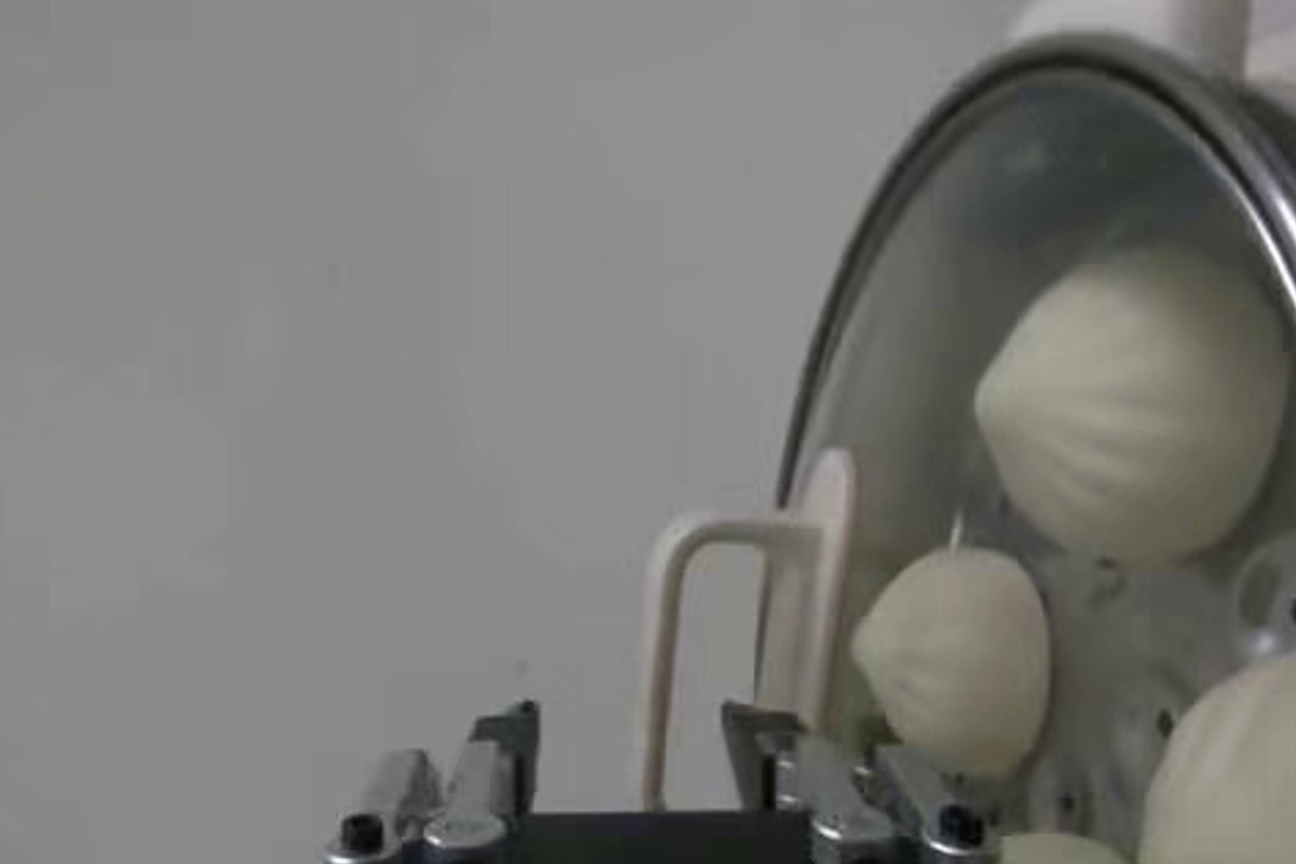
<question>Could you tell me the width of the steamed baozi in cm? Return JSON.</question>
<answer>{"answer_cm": 6.6}</answer>
